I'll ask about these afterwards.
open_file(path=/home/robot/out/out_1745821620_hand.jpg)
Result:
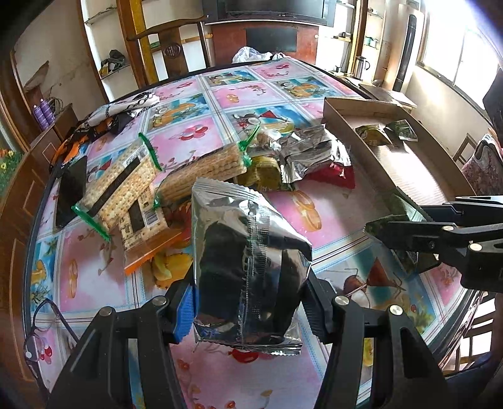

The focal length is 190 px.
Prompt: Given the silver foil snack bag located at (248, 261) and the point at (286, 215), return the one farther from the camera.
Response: The point at (286, 215)

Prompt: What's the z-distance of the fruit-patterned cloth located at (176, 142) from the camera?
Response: ~27.4 cm

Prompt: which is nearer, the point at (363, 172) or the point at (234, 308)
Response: The point at (234, 308)

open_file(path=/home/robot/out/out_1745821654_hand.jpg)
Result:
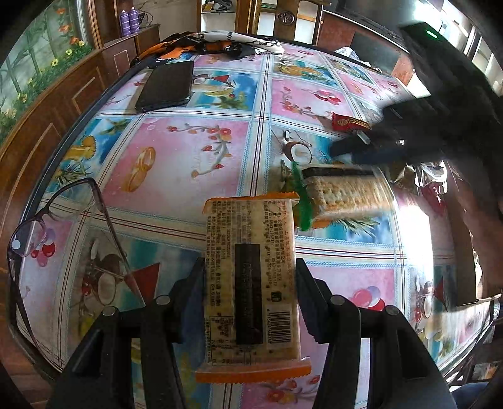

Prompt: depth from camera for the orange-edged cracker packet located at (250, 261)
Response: ~10.9 cm

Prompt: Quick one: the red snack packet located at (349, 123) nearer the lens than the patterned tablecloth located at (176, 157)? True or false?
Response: False

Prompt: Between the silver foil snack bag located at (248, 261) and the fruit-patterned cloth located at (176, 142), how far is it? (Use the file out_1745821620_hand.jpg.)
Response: ~25.4 cm

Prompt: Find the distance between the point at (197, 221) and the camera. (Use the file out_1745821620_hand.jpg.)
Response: ~9.6 cm

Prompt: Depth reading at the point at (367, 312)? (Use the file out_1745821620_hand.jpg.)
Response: ~6.7 cm

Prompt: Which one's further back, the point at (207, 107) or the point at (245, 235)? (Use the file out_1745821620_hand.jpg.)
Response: The point at (207, 107)

